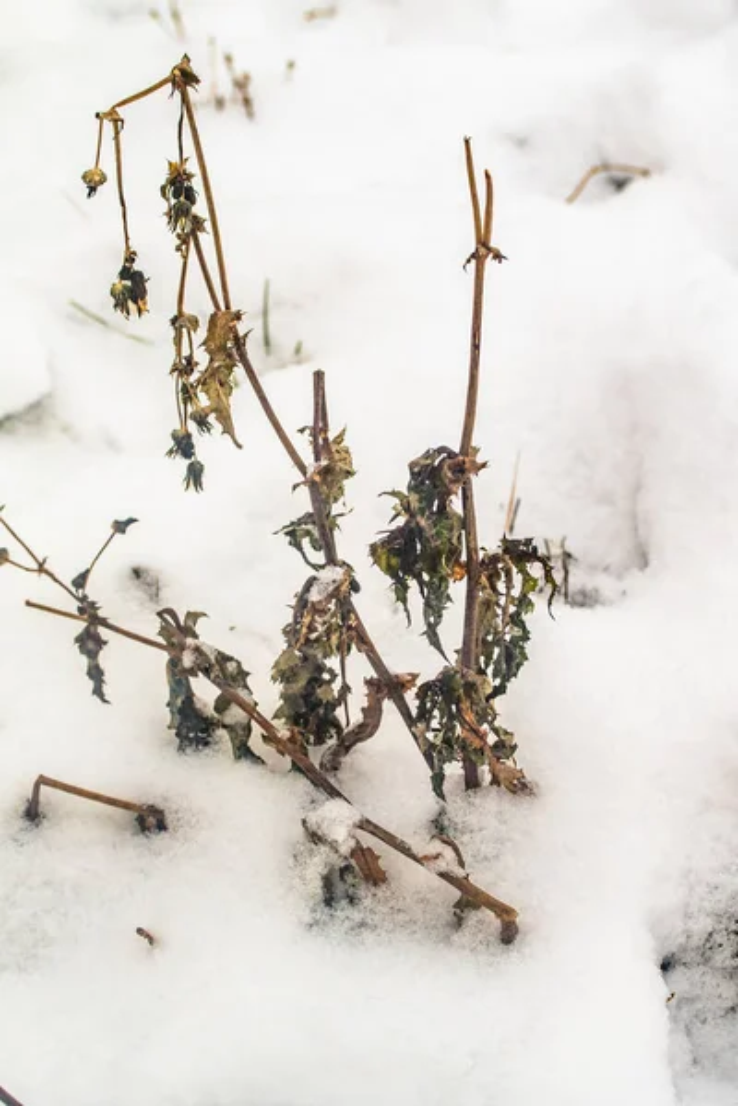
Say the depth of the brown withered leaf at (218, 397). Tell me briefly.
Answer: Somewhere near 25.8in.
How far back from the lens is the curved stem at (207, 194)? Tell me briefly.
Answer: Approximately 24.9in.
Say how far pixel (168, 557) is from pixel (21, 351). Tell me briefly.
Answer: They're about 8.4in apart.
How far does the dried flower head at (179, 198) sit from the curved stem at (207, 194)? Tell me briefly.
Answer: About 0.5in.
